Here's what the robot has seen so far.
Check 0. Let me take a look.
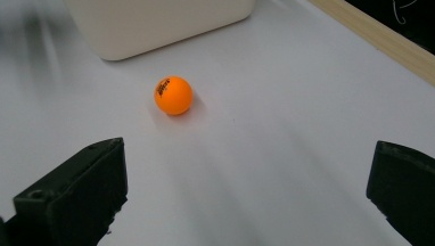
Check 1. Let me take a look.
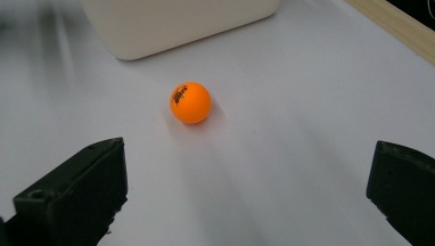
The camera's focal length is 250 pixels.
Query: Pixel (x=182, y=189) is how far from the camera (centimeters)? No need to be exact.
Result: 22 centimetres
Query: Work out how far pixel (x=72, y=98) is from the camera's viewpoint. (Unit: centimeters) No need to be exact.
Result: 27 centimetres
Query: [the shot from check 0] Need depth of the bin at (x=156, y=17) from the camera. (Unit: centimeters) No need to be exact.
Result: 30 centimetres
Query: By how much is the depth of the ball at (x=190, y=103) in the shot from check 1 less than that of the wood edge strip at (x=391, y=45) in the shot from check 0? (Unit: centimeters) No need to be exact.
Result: 13 centimetres
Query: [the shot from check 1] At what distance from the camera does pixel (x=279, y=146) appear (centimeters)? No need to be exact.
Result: 24 centimetres
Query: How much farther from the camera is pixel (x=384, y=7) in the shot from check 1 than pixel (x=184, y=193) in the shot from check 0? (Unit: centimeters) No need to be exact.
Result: 16 centimetres
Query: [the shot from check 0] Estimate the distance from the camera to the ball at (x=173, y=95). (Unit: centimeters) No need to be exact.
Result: 25 centimetres
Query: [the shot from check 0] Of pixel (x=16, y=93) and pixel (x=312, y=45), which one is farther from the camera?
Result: pixel (x=312, y=45)
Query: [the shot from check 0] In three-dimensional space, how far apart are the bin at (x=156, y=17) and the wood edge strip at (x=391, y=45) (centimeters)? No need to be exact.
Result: 34 centimetres
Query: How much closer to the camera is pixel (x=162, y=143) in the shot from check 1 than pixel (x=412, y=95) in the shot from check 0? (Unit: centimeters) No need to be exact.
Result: 5 centimetres
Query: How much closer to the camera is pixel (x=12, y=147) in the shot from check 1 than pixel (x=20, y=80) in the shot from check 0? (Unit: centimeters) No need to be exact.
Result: 6 centimetres
